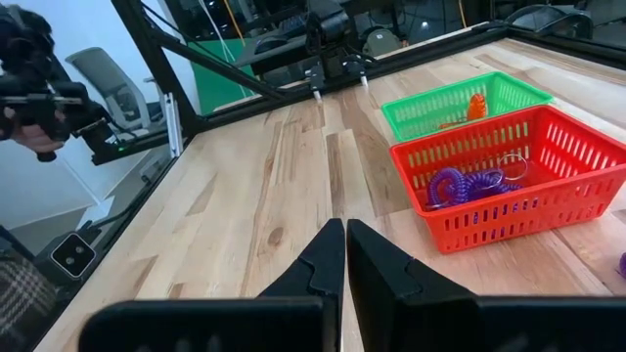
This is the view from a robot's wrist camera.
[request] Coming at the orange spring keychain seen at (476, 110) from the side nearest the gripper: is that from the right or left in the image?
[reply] Left.
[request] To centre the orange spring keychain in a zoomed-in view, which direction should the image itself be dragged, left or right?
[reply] Left.
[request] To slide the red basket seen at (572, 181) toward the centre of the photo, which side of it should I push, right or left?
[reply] Right.
